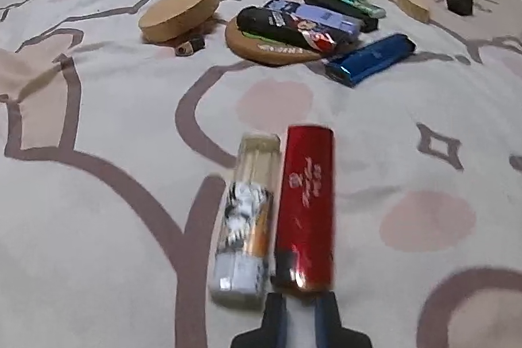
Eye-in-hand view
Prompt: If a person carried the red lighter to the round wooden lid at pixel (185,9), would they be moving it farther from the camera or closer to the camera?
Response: farther

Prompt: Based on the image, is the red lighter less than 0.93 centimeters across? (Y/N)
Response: N.

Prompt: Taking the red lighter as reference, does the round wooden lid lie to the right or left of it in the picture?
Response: left

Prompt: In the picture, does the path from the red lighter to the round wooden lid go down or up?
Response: up

